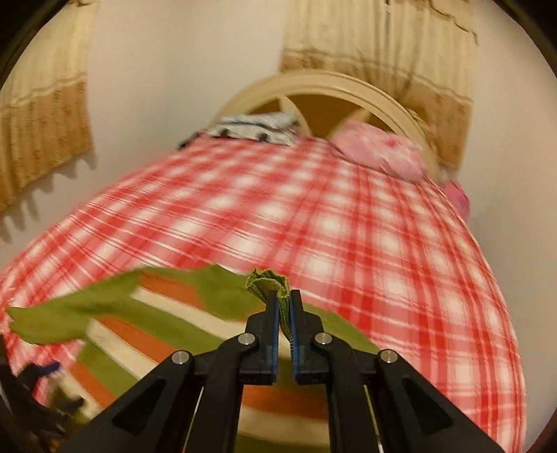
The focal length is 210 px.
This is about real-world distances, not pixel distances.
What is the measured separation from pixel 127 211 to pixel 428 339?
0.84 meters

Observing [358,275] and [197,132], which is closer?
[358,275]

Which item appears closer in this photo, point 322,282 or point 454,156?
point 322,282

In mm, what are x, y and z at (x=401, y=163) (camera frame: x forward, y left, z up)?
(968, -652, 413)

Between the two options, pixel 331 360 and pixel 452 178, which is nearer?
pixel 331 360

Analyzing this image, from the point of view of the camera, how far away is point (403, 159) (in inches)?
38.16

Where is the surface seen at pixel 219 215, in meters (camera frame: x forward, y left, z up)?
(0.554, 0.164, 0.066)

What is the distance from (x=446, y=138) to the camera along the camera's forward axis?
3.588ft

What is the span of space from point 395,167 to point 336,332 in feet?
3.28

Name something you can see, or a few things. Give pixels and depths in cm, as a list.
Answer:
- sweater (157, 331): 27.5 cm

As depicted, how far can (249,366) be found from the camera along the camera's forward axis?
0.07 metres

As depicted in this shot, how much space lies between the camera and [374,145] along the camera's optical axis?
3.406ft

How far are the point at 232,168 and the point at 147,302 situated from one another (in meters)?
0.68

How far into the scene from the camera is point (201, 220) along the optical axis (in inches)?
20.81

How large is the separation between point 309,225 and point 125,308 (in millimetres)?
462

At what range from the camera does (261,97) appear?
140.2 cm

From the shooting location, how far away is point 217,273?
0.38m

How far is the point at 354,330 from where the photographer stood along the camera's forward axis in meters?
0.32
